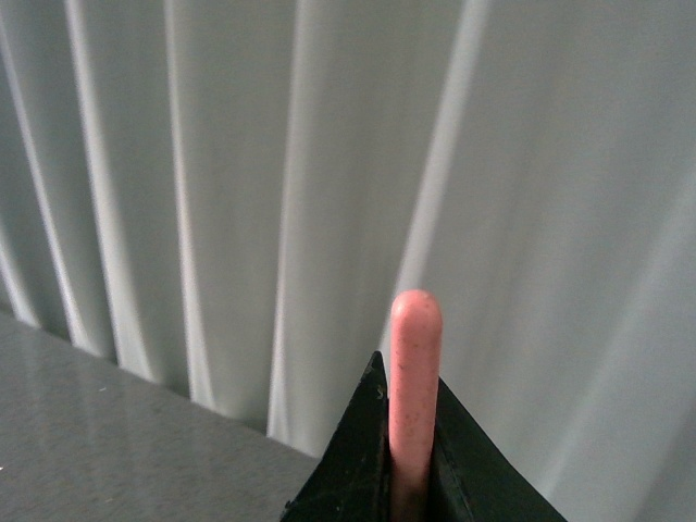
The distance between the camera and the spot at pixel x=411, y=48 comes out to 36cm.
A string stretched from the spot at pixel x=462, y=394 to the spot at pixel x=569, y=470 would measure 12cm.
The segment joining the spot at pixel x=363, y=293 and the spot at pixel x=332, y=311 has a length of 4cm.
From the lens, the spot at pixel x=216, y=30 is about 41cm away.
Along the camera's viewing axis, the spot at pixel x=569, y=470 is 41cm out.
The distance from the camera to the spot at pixel x=363, y=293 is 48cm.
Going straight from the spot at pixel x=216, y=30 to the spot at pixel x=411, y=48 covers 19cm.
The z-distance from the camera to the spot at pixel x=213, y=263 is 51cm.
